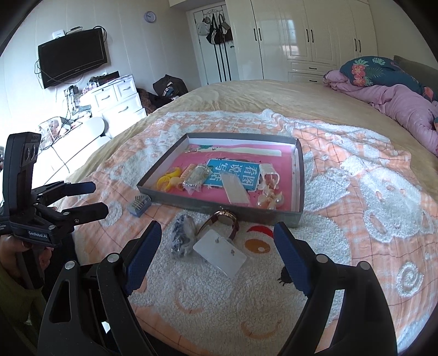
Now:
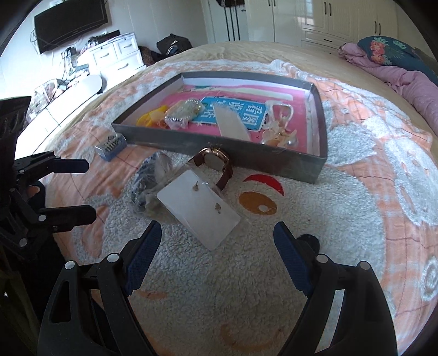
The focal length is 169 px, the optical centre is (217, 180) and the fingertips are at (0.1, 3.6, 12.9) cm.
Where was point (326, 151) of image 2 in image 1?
[302, 206]
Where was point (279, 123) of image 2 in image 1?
[269, 186]
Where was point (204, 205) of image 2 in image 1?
[224, 251]
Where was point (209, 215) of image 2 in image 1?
[227, 257]
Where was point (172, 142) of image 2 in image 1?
[191, 205]
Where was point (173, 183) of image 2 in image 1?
[202, 239]
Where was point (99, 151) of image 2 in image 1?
[131, 210]
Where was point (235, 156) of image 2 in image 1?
[240, 215]
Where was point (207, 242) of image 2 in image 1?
[227, 273]
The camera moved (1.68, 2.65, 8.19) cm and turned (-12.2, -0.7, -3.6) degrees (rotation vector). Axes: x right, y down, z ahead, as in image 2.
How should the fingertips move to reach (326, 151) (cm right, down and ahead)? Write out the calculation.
Match in image 1: (302, 206)
Lens distortion: too large to triangulate
Depth by eye ≈ 13.7 cm
Right of the camera ≈ 10.5 cm
Down from the camera ≈ -2.8 cm
Offset = (right, down, depth) − fingertips = (10.5, -2.8, 13.7) − (0.1, 3.6, 12.9) = (10.4, -6.4, 0.8) cm
Between the fingers? no
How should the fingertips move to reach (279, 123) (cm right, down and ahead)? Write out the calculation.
Match in image 1: (269, 186)
Lens distortion: too large to triangulate
Depth by eye ≈ 17.9 cm
Right of the camera ≈ 7.2 cm
Down from the camera ≈ -6.6 cm
Offset = (right, down, depth) − fingertips = (7.2, -6.6, 17.9) − (0.1, 3.6, 12.9) = (7.1, -10.2, 5.0) cm
Between the fingers? no
